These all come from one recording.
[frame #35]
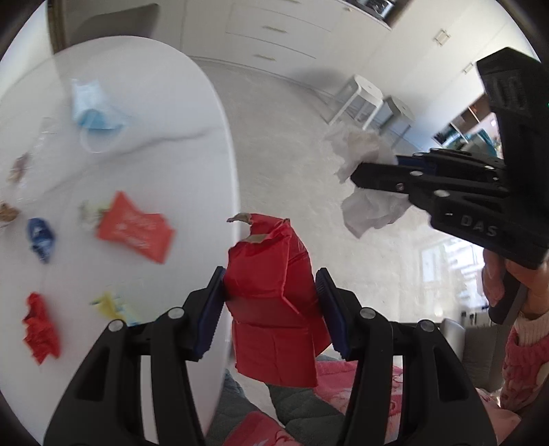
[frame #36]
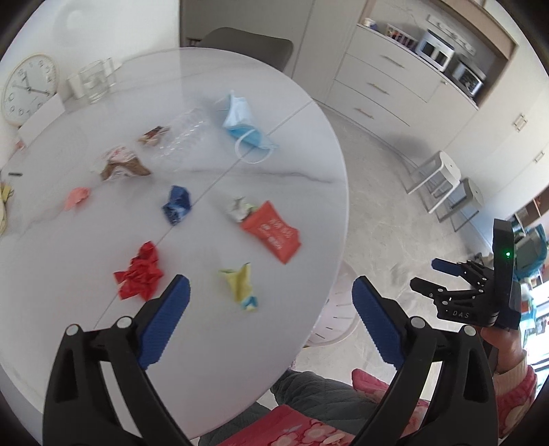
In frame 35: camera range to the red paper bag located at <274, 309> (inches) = 3.3
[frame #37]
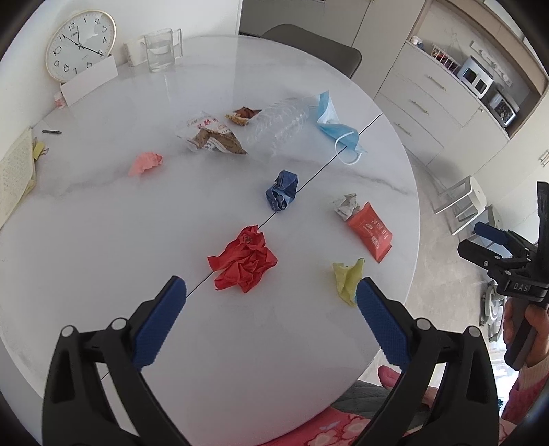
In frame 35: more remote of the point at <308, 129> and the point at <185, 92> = point at <308, 129>
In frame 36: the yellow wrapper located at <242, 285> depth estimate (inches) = 9.9
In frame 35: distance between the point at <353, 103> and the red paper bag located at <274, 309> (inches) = 82.3
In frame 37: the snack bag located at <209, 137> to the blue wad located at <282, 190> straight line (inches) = 5.0
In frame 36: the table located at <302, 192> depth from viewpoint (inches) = 13.9
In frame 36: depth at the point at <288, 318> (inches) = 10.3
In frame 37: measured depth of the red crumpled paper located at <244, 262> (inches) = 8.5
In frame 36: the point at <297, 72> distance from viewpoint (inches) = 65.0
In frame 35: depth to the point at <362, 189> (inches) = 5.7
